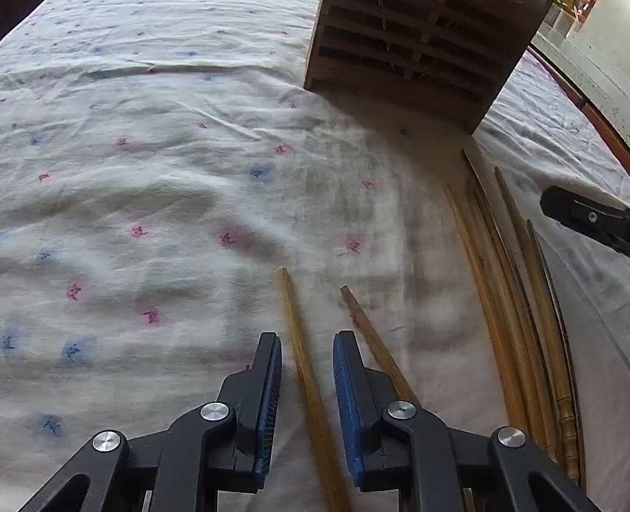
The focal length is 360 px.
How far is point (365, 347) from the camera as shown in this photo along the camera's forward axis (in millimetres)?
138

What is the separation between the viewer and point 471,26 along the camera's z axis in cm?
18.3

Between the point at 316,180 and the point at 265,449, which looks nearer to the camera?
the point at 265,449

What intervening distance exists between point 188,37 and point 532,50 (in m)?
0.627

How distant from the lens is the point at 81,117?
0.169 m

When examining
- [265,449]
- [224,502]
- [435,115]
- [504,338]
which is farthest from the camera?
[435,115]

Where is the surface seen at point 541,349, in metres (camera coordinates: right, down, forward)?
(0.118, 0.049, 0.156)

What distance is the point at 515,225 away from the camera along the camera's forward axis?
0.205 metres

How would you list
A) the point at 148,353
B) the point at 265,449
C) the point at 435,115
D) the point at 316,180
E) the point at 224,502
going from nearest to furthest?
the point at 265,449 < the point at 224,502 < the point at 148,353 < the point at 316,180 < the point at 435,115

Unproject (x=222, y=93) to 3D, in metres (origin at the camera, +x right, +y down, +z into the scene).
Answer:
(-0.059, -0.103, 0.206)

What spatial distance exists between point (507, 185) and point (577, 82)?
43.6 centimetres

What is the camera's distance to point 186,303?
13.0 cm

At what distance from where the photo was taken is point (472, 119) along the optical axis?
24.8 centimetres

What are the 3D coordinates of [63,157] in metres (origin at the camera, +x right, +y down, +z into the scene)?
(-0.132, -0.052, 0.151)

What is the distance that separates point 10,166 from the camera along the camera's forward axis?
5.47 inches

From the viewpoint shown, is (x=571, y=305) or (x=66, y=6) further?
(x=66, y=6)

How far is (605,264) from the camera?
219 mm

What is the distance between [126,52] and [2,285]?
20.1 cm

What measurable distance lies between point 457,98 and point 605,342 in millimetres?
203

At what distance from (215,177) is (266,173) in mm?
26

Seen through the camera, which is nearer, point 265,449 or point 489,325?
point 265,449

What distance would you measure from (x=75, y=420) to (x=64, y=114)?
0.574 feet

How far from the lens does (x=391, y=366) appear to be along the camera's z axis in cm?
13.6
